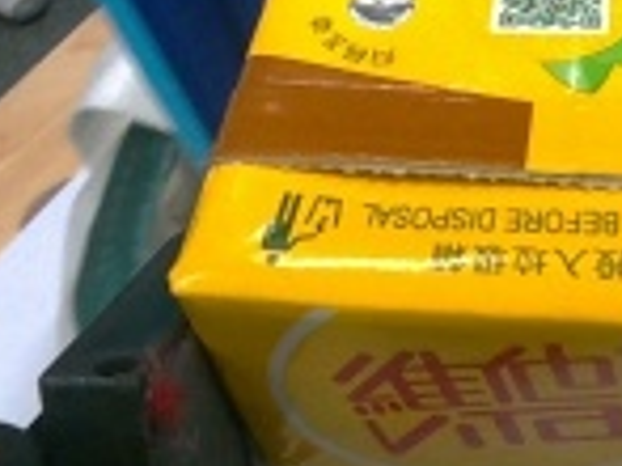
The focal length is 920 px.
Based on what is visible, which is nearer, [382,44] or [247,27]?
[382,44]

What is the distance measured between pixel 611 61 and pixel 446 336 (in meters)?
0.030

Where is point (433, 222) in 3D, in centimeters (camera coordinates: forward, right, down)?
(7.3, 1.0, -0.1)

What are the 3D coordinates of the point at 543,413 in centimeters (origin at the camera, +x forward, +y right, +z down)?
(7.7, 2.0, 1.6)

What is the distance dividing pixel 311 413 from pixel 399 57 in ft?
0.109

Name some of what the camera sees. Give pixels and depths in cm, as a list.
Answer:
- carton (611, 349): 6.8 cm

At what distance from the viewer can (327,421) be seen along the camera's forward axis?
85 millimetres

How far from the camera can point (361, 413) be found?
3.25 inches

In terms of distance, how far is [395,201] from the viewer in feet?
0.245

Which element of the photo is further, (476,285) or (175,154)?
(175,154)

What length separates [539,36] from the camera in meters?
0.083

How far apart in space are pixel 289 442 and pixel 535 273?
0.033 metres

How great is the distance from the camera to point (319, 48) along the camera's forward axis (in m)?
0.086

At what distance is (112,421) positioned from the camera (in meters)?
0.072

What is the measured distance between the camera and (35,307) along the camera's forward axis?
36.4 cm

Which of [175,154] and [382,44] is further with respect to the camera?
[175,154]

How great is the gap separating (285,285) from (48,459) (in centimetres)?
2.2

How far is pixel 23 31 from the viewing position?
150.6 cm
